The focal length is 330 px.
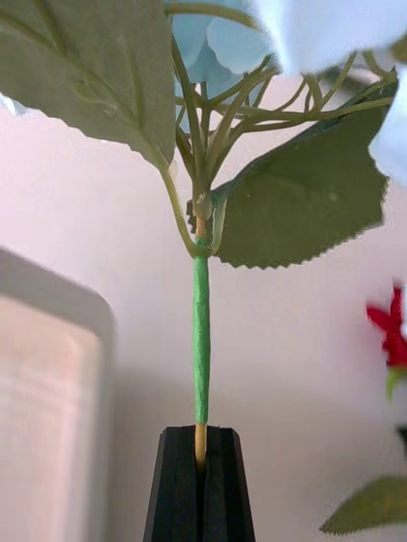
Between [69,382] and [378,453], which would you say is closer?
[69,382]

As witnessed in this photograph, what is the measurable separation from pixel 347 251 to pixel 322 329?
61mm

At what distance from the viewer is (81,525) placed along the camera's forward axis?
163mm

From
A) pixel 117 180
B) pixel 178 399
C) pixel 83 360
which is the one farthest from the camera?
pixel 117 180

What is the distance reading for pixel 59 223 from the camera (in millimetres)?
220

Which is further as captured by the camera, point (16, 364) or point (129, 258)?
point (129, 258)

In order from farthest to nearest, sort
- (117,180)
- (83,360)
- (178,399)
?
(117,180) → (178,399) → (83,360)

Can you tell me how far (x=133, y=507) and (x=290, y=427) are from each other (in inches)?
3.92

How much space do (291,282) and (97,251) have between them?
131mm

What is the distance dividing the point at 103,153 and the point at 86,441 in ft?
0.61

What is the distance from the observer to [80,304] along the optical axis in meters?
0.16

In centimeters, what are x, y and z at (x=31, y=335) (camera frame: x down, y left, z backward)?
(3.1, 8.1, -15.7)

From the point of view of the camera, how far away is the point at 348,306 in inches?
8.87

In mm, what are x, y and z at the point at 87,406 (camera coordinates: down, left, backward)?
(69, 58, -168)

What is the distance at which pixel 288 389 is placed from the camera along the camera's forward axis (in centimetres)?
20.6

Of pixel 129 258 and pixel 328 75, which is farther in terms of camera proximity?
pixel 328 75

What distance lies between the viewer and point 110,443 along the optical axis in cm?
18.8

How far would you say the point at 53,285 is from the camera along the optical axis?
0.14 metres

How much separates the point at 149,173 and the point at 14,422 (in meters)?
0.17

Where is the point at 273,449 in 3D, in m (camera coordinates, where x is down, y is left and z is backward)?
(0.106, -0.043, -0.196)

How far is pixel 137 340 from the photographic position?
20.5cm

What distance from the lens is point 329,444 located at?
200 millimetres

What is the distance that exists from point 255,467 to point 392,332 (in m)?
0.12
